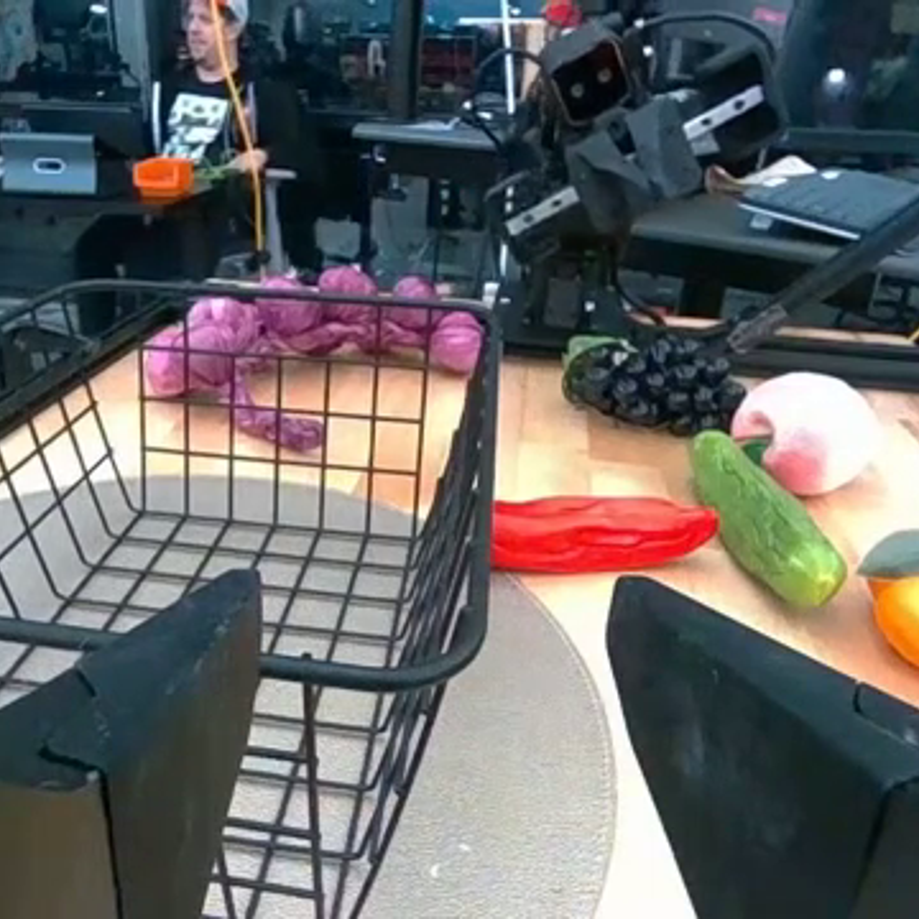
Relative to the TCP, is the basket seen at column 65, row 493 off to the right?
No.
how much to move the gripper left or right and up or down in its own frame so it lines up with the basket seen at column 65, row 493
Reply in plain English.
The alignment correction needed for the basket seen at column 65, row 493 in the end effector's frame is 18.4cm to the left and 12.3cm down.
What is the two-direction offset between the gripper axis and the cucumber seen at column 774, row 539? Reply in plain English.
Move the gripper 20.1cm to the right and 12.7cm down.
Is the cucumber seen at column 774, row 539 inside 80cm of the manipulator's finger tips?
Yes.
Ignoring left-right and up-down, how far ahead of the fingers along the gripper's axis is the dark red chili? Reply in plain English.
29.6cm in the pointing direction.
